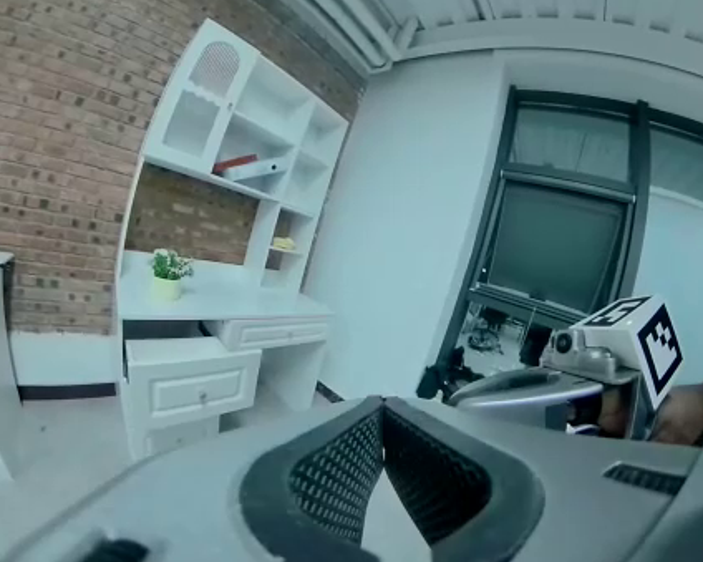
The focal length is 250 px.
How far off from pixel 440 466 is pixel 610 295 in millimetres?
1830

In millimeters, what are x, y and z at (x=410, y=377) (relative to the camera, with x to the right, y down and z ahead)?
(337, 568, 1394)

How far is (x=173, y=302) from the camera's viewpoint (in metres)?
0.858

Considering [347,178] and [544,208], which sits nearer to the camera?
[544,208]

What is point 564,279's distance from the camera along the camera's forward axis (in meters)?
1.238

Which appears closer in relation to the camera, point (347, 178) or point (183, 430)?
point (183, 430)

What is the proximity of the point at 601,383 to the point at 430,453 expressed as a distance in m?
0.152

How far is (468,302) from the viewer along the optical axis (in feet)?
5.092

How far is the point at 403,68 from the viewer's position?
1617mm

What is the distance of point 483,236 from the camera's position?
1.437 metres

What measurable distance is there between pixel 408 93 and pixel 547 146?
109.1 centimetres

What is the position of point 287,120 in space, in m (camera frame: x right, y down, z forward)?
(-0.406, -0.971, 1.359)

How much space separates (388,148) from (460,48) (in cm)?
91.9

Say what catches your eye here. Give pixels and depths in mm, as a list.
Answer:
- drawer (189, 390): 619 mm

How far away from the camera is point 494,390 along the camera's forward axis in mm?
155

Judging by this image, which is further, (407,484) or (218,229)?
(218,229)

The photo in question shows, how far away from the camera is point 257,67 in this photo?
1.015 meters

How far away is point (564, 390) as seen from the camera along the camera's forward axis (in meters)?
0.124
